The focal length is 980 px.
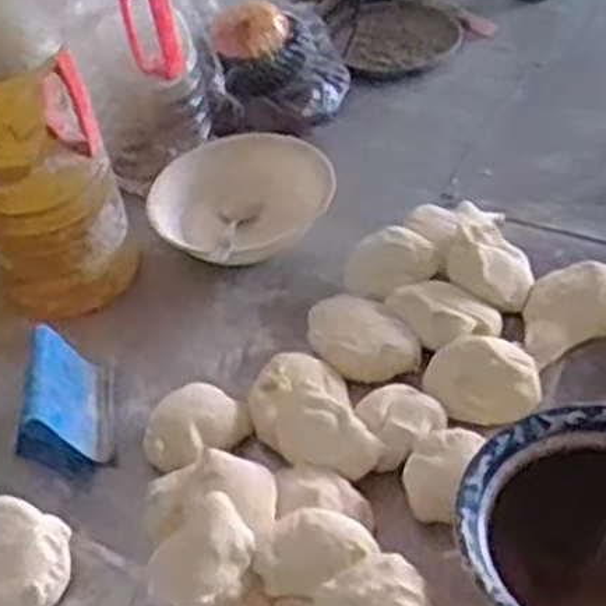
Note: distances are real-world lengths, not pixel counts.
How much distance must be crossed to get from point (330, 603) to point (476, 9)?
0.861 metres

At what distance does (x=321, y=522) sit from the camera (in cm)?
62.2

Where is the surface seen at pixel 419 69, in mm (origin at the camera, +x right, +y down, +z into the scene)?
(137, -274, 1136)

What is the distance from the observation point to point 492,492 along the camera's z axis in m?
0.640

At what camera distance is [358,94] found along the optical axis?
1086mm

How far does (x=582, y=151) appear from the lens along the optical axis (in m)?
0.978

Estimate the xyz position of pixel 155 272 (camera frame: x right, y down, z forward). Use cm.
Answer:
(-13.7, -2.8, 91.9)

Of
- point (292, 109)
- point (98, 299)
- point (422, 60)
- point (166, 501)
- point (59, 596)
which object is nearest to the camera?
point (59, 596)

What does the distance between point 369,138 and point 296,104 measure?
0.297ft

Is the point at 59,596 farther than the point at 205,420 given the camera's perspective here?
No

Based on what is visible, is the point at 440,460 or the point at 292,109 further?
the point at 292,109

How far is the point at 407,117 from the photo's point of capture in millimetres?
1047

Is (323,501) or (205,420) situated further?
(205,420)

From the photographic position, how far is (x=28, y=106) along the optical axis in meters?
0.735

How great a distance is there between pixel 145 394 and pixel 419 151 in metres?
0.386

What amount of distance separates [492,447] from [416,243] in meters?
0.227

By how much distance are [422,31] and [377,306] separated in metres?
0.489

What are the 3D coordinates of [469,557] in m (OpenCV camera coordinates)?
(0.100, 0.152, 0.603)

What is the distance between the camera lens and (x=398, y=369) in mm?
772

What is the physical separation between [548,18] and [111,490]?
78.5 centimetres

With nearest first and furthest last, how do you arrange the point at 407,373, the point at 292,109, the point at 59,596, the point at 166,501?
the point at 59,596, the point at 166,501, the point at 407,373, the point at 292,109

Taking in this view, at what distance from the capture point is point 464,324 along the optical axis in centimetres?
77.9

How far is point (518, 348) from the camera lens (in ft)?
2.458
